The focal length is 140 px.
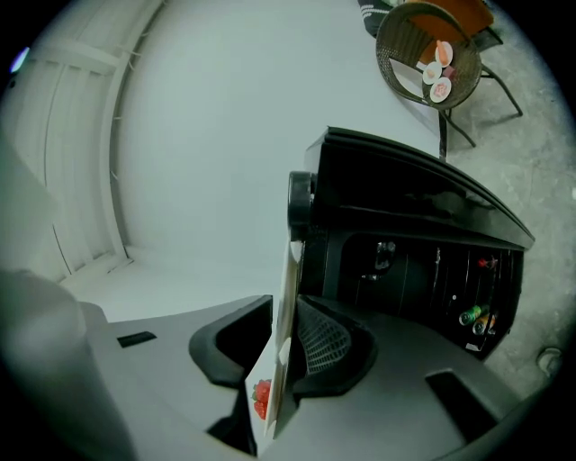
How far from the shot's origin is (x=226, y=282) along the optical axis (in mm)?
870

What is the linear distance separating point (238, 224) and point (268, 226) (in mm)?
178

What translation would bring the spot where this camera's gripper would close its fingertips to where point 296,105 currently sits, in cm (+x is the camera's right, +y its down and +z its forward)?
(4.6, -67.4, 43.1)

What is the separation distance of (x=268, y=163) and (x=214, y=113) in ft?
1.384

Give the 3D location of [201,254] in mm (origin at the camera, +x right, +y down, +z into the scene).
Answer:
(-613, 171, 847)

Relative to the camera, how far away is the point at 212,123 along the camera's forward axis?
0.562 meters

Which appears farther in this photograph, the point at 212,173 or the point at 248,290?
the point at 248,290

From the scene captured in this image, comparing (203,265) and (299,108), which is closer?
(299,108)

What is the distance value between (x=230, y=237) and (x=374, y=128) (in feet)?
3.406

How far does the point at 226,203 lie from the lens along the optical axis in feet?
2.384

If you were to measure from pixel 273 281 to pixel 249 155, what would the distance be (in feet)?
2.556

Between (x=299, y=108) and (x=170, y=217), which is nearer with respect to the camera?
(x=299, y=108)

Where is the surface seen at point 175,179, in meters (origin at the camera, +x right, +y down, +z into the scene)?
(-0.705, -0.313, 0.667)

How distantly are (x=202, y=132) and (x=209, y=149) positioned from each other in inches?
4.19

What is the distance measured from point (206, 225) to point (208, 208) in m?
0.113

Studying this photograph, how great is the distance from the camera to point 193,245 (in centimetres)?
82.4

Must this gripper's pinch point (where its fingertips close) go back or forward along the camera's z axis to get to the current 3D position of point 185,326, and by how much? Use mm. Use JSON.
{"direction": "back", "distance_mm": 58}

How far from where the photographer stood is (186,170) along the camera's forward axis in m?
0.652

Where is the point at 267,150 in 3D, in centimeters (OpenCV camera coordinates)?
(-10.7, -40.2, 62.7)

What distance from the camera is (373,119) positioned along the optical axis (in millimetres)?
535

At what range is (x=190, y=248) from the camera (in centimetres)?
83.4

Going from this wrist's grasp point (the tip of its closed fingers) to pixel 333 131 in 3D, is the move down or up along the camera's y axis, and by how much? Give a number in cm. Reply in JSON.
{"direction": "up", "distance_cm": 11.6}

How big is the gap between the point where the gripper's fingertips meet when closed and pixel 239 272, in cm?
87.7

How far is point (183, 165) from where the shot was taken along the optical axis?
639 millimetres

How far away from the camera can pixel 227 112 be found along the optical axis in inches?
21.39
